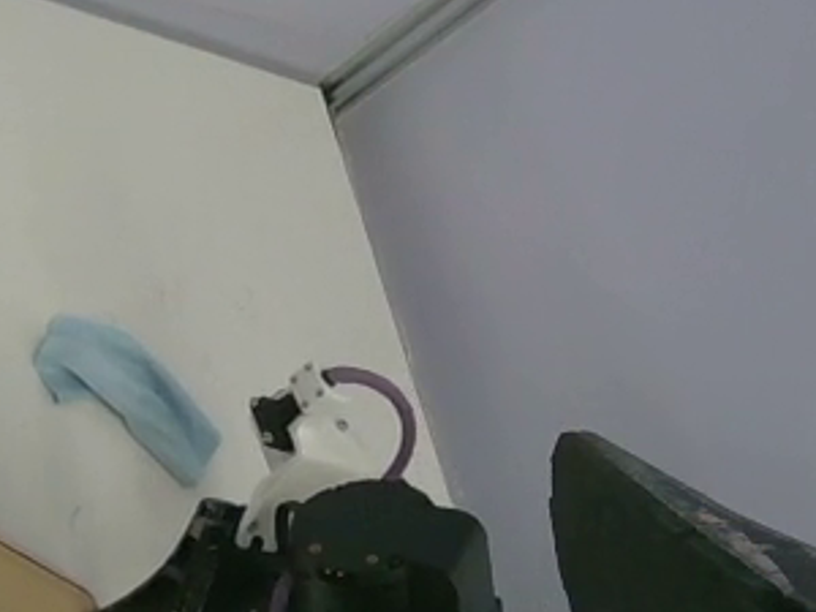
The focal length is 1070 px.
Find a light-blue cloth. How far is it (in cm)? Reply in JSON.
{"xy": [85, 357], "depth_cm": 66.3}
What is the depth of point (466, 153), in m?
0.950
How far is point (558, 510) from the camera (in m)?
0.144
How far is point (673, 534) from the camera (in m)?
0.105
